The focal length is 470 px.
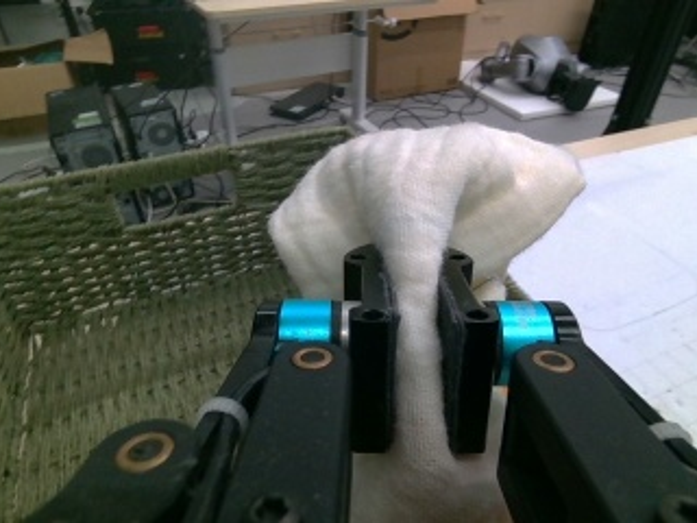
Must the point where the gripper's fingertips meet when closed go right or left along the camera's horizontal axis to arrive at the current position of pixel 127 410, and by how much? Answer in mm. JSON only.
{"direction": "left", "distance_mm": 148}

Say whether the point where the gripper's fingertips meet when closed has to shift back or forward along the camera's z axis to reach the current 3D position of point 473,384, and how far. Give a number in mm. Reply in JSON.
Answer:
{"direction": "back", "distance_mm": 34}

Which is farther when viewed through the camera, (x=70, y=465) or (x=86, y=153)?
(x=86, y=153)

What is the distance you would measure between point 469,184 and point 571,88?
8.400ft

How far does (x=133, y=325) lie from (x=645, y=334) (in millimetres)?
383

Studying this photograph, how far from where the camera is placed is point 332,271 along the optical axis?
13.4cm

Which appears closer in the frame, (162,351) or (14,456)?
(14,456)

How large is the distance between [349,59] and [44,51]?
1.423 metres

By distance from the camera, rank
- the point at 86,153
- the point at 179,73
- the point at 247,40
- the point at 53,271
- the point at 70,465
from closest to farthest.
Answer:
the point at 70,465 < the point at 53,271 < the point at 86,153 < the point at 247,40 < the point at 179,73

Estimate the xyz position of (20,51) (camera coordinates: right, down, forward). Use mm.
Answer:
(-1487, -954, 2155)

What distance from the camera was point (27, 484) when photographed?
0.853 ft

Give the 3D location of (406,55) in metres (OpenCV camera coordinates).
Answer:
(0.292, -1.041, 2.378)

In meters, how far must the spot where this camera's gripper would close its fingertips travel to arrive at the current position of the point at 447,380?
0.032

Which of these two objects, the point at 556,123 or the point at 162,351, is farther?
the point at 556,123

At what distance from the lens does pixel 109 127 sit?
133.6 cm

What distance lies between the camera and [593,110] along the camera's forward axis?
2377mm

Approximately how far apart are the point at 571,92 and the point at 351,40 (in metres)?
1.160

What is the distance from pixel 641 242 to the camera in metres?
0.447

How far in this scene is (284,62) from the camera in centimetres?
185.1

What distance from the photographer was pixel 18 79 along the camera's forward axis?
2022 mm

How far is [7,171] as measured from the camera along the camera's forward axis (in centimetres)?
192.9

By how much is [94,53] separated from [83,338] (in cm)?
227.1

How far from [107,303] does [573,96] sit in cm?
248.8

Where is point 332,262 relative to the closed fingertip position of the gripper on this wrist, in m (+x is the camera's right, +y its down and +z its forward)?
(-0.016, -0.007, 0.020)

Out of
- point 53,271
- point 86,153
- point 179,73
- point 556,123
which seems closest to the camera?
point 53,271

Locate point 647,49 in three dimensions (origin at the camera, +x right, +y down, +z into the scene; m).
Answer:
(0.861, -0.611, 1.331)

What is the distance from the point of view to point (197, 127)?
2126 millimetres
